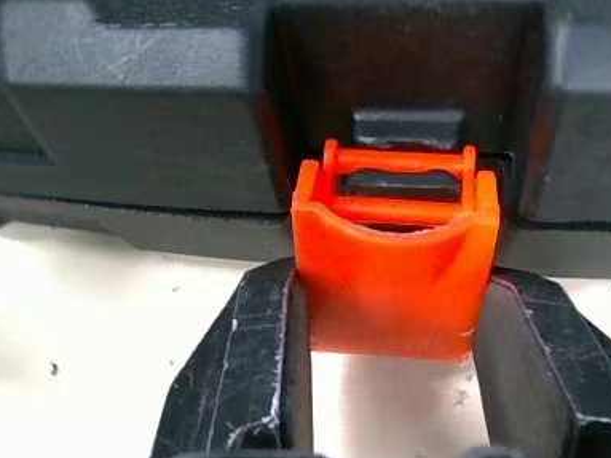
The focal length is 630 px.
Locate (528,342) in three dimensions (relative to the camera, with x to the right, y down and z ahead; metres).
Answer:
(0.028, 0.014, 0.076)

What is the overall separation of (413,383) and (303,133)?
0.05 metres

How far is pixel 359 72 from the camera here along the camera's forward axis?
83mm

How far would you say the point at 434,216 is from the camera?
90 millimetres

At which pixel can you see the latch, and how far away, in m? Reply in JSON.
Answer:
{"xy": [396, 260], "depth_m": 0.091}

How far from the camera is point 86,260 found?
14.1 cm

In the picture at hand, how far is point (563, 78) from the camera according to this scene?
6.8 cm

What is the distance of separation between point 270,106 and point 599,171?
1.66 inches

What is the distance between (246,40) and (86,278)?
82mm

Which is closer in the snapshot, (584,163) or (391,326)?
(584,163)

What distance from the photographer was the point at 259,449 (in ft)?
0.20

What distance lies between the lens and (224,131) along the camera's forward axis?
83 mm

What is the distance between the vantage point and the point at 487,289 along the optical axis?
98 mm

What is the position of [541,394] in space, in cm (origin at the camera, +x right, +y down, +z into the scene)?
(2.7, 1.9, 7.0)

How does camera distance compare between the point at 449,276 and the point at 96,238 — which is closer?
the point at 449,276

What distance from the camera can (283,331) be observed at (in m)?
0.08

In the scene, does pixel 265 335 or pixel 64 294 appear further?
pixel 64 294

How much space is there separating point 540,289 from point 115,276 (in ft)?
0.29
